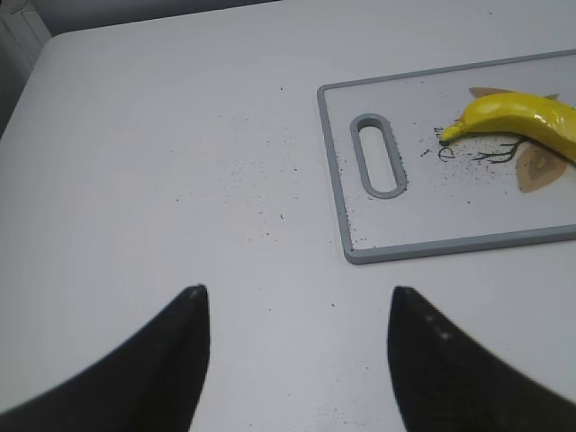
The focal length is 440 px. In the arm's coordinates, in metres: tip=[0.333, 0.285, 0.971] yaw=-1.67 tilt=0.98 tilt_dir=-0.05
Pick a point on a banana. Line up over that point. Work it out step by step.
Banana: at (536, 117)
Where the gripper would land: below the image
Error right in the image ≈ 0.204 m
Error up in the image ≈ 0.252 m
Image right, in the arm's axes = (cos(yaw), sin(yaw)) = (cos(-1.67), sin(-1.67)) = (-0.099, -0.995)
Image up, in the arm's axes = (-sin(yaw), cos(yaw)) = (0.995, -0.099)
Move = error right × image right + error up × image up = 0.204 × (-0.099, -0.995) + 0.252 × (0.995, -0.099) = (0.231, -0.228) m
Goal = tip + move = (0.333, 0.285) + (0.231, -0.228) = (0.564, 0.057) m
Distance to move = √(0.231² + (-0.228)²) = 0.325 m
Lined up before moving (within 0.02 m)? 0.325 ≥ 0.02, so no
